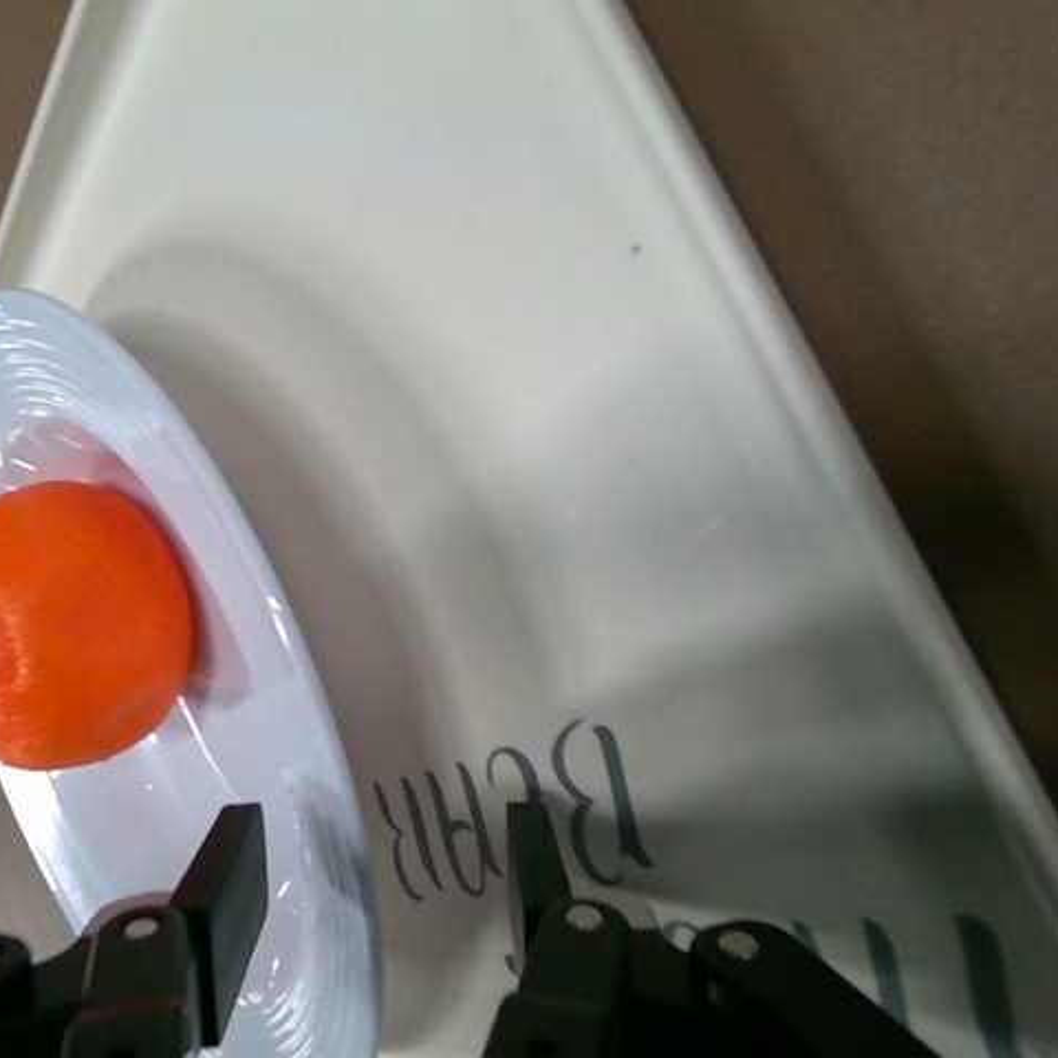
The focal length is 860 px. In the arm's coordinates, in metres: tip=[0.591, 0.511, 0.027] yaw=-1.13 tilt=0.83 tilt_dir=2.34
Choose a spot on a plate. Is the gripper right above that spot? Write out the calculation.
Plate: at (40, 397)
Where the gripper would land: (383, 843)
Offset right in the image: about -0.112 m
Offset up in the image: about 0.073 m
Image right, in the arm's axes = (cos(yaw), sin(yaw)) = (cos(-1.13), sin(-1.13)) = (0.427, -0.904)
Image up, in the arm's axes = (-sin(yaw), cos(yaw)) = (0.904, 0.427)
Move = offset right * image right + offset up * image up = -0.112 * (0.427, -0.904) + 0.073 * (0.904, 0.427) = (0.018, 0.132) m
Goal = tip + move = (0.591, 0.511) + (0.018, 0.132) = (0.609, 0.643) m
Distance to move = sqrt(0.018^2 + 0.132^2) = 0.133 m
Lined up (within 0.02 m)? 0.133 >= 0.02, so no
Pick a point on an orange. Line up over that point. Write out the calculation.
Orange: at (54, 611)
Where the gripper would land: (383, 843)
Offset right in the image: about -0.087 m
Offset up in the image: about 0.028 m
Image right, in the arm's axes = (cos(yaw), sin(yaw)) = (cos(-1.13), sin(-1.13)) = (0.427, -0.904)
Image up, in the arm's axes = (-sin(yaw), cos(yaw)) = (0.904, 0.427)
Move = offset right * image right + offset up * image up = -0.087 * (0.427, -0.904) + 0.028 * (0.904, 0.427) = (-0.012, 0.091) m
Goal = tip + move = (0.591, 0.511) + (-0.012, 0.091) = (0.579, 0.602) m
Distance to move = sqrt((-0.012)^2 + 0.091^2) = 0.092 m
Lined up before the move (within 0.02 m)? 0.092 >= 0.02, so no
